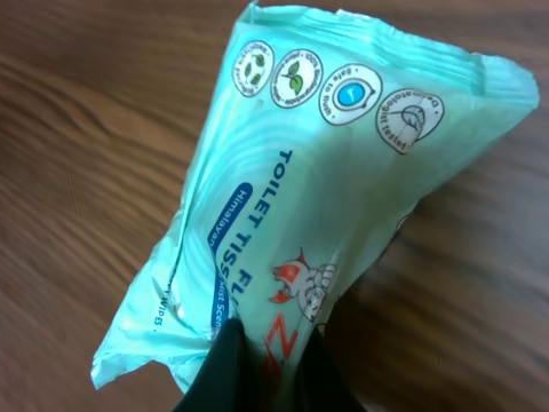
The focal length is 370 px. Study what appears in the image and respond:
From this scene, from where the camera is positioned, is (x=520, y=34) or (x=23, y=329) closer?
(x=520, y=34)

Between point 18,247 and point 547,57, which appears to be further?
point 18,247

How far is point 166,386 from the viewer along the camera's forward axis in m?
0.13

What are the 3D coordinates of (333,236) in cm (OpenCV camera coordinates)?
(1.2, 0.6, 7.7)

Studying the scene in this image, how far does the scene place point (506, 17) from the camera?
0.317ft

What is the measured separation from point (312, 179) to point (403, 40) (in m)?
0.04

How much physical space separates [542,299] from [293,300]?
6.3 cm

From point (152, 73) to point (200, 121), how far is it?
1.21 inches

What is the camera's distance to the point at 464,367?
94 mm

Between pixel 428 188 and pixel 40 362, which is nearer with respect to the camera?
pixel 428 188

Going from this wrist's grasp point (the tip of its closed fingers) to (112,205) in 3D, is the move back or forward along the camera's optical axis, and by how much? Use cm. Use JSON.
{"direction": "forward", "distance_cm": 4.9}

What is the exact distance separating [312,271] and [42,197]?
13.6 cm

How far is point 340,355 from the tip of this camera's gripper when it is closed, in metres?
0.02

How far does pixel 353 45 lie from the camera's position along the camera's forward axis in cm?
8.5

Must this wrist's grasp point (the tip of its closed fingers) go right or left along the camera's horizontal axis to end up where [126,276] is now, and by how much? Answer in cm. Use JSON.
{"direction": "left", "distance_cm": 5.7}

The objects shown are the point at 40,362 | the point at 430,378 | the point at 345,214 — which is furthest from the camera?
the point at 40,362

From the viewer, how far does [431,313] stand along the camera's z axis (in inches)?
3.87

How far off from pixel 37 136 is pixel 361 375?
162 mm

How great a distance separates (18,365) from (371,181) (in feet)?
0.55

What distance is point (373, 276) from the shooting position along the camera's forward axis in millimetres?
105

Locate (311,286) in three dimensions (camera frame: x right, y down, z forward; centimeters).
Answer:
(0.8, 1.7, 7.6)

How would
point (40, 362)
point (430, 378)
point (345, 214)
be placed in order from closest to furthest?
point (345, 214) < point (430, 378) < point (40, 362)

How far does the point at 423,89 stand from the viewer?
0.07 metres

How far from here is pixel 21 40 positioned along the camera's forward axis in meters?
0.17

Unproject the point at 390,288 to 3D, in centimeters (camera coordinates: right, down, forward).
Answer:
(3.2, 2.3, 10.3)

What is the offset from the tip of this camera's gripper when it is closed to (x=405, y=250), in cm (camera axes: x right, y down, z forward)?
(3.4, -2.2, 0.7)

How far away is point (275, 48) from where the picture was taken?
3.47 inches
